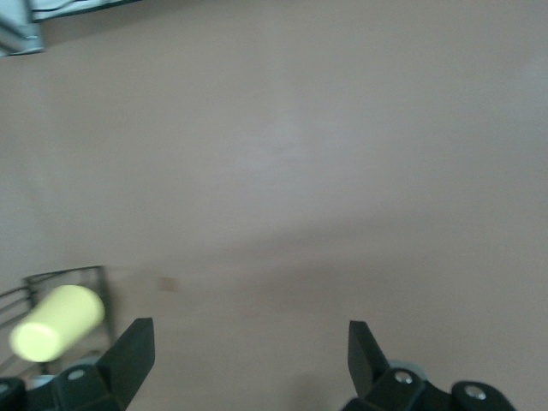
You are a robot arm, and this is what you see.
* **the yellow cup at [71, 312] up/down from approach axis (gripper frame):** down: 12 cm
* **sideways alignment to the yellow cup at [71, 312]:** left: 27 cm
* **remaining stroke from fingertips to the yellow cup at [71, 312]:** 28 cm
